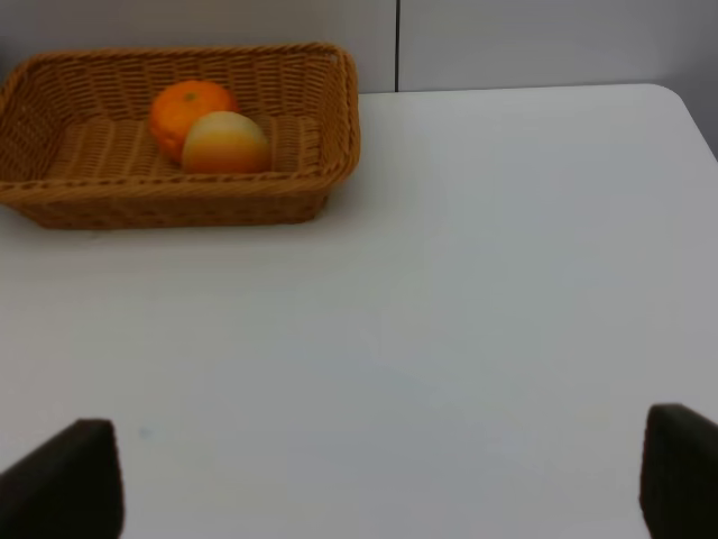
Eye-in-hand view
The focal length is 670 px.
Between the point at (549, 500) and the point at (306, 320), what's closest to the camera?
The point at (549, 500).

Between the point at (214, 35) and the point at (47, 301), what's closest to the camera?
The point at (47, 301).

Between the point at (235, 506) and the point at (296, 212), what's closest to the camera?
The point at (235, 506).

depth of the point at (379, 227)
54.8 cm.

